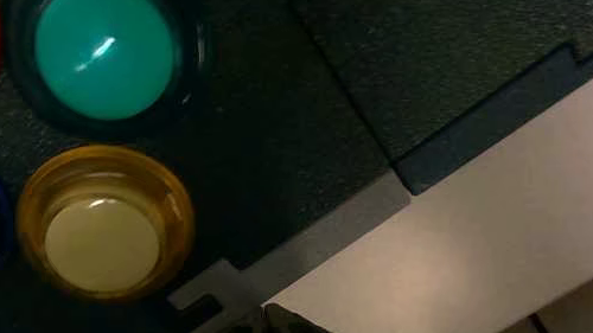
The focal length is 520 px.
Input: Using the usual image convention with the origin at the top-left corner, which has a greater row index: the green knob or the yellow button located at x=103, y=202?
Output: The yellow button
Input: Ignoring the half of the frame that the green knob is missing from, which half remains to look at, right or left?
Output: Left
